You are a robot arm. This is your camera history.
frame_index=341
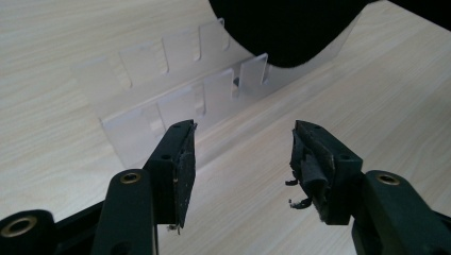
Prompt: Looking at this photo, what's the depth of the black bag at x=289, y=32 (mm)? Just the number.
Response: 199

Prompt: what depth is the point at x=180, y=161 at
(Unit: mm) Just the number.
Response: 78

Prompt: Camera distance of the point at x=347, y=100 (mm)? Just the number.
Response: 279

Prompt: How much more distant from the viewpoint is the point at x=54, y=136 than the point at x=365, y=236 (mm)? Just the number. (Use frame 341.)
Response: 148

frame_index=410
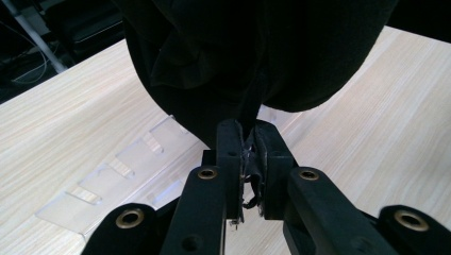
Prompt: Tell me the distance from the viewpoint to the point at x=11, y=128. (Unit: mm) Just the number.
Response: 352

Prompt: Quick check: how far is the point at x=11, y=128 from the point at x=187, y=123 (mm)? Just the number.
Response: 324

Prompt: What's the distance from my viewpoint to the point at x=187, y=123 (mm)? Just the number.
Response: 212

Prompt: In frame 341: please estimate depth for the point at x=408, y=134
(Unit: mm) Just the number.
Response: 258

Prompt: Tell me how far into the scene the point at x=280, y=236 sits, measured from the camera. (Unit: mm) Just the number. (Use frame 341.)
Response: 183

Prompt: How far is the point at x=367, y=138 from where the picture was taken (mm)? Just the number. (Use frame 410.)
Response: 277

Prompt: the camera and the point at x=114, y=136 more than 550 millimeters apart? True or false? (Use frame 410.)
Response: false

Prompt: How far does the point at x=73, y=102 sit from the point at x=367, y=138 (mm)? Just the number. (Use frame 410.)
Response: 434

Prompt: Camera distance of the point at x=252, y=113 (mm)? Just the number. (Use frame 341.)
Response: 253

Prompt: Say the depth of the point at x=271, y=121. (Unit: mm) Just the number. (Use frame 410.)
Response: 301

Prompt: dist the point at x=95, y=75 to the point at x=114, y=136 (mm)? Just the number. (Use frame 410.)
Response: 163

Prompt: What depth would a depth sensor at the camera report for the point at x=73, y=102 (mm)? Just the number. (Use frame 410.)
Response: 374

